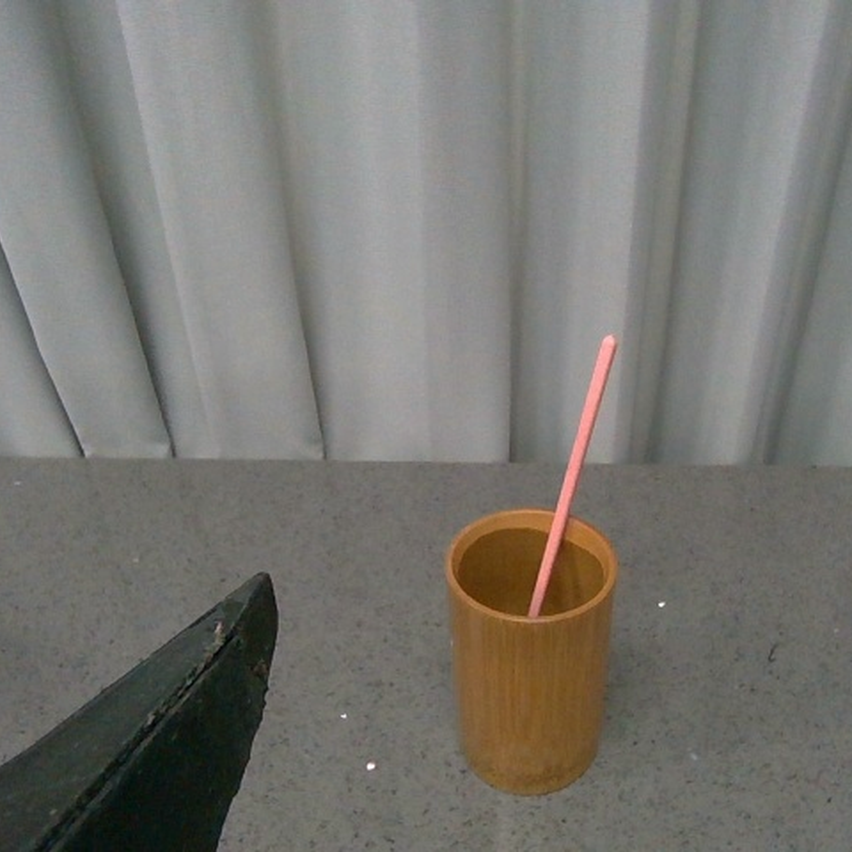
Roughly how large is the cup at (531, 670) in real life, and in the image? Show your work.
Real size ≈ 14.9 cm
Opposite edges: (531, 510), (531, 794)
Size in the image = 794 - 510 = 284 px
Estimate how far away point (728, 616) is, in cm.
48.4
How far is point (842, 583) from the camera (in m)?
0.515
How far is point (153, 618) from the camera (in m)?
0.481
